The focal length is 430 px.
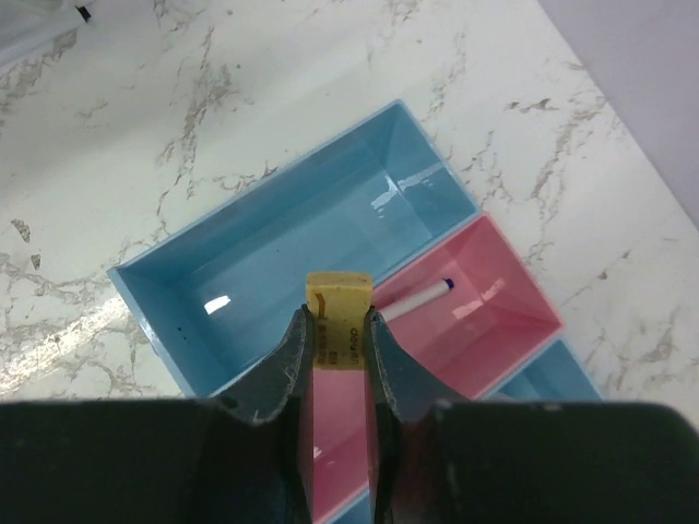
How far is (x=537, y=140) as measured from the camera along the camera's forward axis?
31.3 centimetres

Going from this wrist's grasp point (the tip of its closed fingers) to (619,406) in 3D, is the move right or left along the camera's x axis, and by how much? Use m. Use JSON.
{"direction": "right", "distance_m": 0.023}

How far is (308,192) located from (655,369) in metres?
0.279

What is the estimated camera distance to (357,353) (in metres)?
0.143

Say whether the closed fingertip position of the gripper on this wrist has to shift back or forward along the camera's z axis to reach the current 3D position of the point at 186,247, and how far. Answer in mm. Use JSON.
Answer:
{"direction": "forward", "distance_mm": 69}

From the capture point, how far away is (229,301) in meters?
0.265

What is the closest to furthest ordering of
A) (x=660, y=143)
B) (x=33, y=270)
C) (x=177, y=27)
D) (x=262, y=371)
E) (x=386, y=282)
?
(x=262, y=371) < (x=386, y=282) < (x=33, y=270) < (x=177, y=27) < (x=660, y=143)

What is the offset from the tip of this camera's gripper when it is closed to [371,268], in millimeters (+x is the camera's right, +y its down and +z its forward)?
(18, -17, 130)

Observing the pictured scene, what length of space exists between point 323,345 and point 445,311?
15.7cm

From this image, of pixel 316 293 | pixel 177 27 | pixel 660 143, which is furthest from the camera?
pixel 660 143

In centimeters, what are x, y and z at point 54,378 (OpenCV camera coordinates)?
(-17.2, 6.8, 24.8)

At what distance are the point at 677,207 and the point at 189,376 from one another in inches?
14.29

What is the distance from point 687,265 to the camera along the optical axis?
1.049 feet

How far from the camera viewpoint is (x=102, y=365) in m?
0.253

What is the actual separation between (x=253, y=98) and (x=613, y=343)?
30.4 centimetres

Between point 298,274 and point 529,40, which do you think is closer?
point 298,274

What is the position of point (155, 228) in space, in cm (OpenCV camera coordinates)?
(-12.0, -2.1, 26.6)

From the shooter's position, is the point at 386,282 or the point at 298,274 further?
the point at 298,274

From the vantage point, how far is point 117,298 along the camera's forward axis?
0.258 metres

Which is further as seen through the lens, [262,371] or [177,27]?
[177,27]

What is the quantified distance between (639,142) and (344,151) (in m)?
0.245

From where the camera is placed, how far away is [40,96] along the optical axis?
26.5cm

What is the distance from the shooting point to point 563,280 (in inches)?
11.94

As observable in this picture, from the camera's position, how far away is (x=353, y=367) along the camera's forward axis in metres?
0.146

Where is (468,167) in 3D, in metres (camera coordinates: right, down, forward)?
(0.085, -0.068, 0.302)

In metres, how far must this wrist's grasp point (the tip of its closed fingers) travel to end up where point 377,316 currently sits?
0.017

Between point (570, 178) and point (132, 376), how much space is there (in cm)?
32.7
